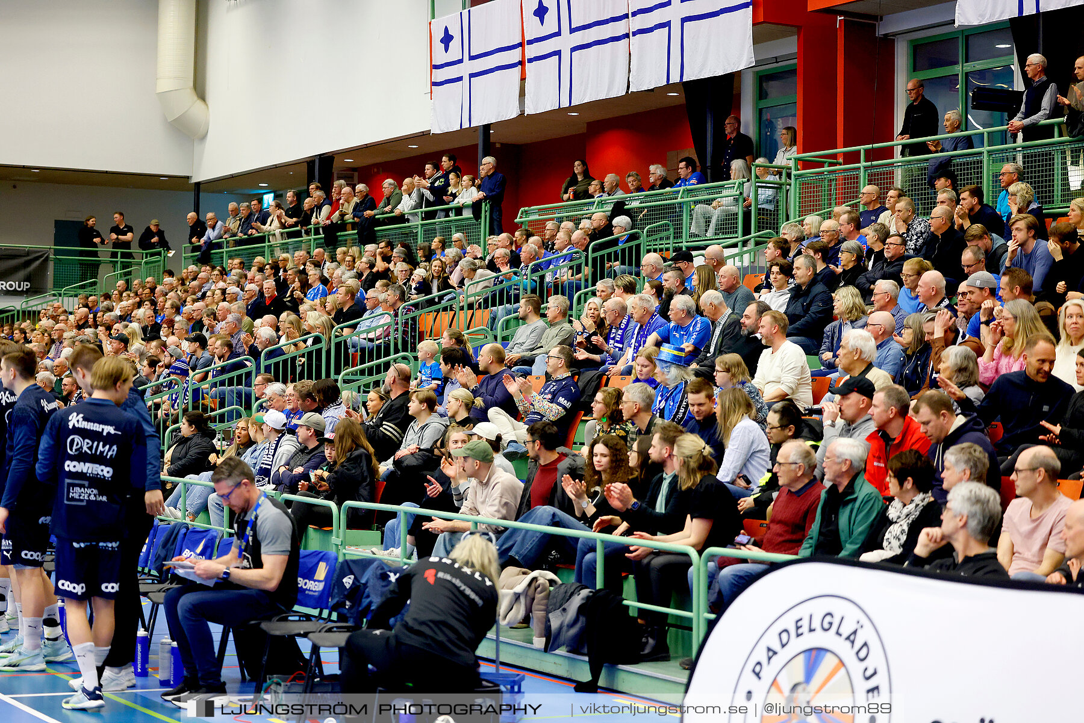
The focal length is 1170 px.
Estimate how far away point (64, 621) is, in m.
8.094
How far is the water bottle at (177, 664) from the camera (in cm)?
730.9
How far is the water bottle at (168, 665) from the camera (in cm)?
720.3
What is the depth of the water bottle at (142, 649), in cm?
744.5
